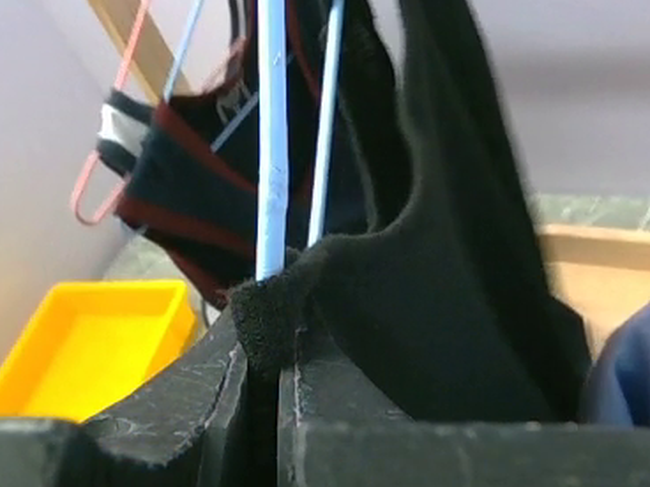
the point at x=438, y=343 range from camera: 18 centimetres
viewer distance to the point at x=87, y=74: 111 centimetres
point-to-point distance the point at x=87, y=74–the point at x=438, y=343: 106 centimetres
